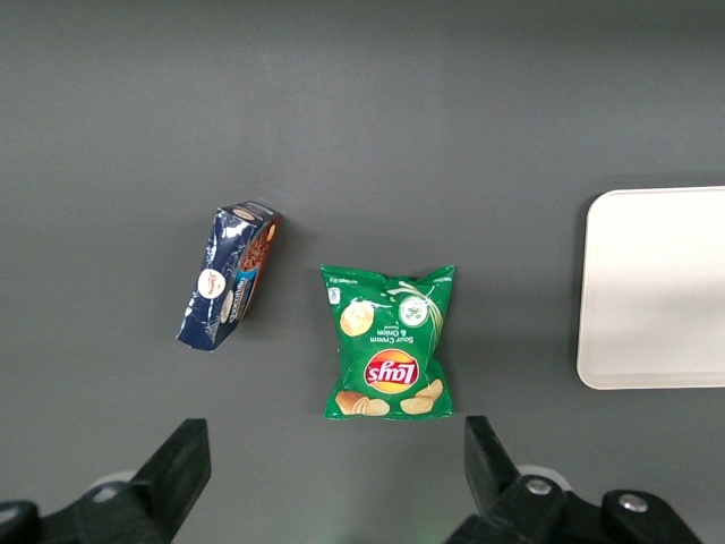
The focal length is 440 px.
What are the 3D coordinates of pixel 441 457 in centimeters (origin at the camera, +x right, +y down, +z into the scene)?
(10.7, 25.4, 61.9)

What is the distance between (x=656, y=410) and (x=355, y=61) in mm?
604

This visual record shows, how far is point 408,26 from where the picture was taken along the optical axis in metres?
0.50

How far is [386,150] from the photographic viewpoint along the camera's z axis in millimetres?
525

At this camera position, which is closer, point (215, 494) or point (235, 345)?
point (235, 345)

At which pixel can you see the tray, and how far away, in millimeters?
(657,283), 554 millimeters

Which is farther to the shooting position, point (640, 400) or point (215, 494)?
point (215, 494)

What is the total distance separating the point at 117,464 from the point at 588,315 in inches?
26.97

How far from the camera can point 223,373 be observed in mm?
591

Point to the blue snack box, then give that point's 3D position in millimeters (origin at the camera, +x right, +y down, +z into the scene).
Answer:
(229, 274), at (-140, -3, 452)

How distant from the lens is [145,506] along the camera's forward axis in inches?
3.95

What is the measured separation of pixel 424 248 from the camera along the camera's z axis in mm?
552

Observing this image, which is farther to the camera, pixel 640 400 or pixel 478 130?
pixel 640 400

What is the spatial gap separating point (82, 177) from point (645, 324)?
0.73 m

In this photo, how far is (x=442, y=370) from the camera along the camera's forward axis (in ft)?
1.84

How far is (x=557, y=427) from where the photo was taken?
1.981ft

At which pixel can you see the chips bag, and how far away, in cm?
[389, 339], 51.3 cm

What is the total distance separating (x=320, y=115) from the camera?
1.701 feet

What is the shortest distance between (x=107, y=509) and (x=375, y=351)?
432mm

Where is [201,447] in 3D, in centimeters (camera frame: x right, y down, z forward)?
(-5.0, 5.1, 13.2)
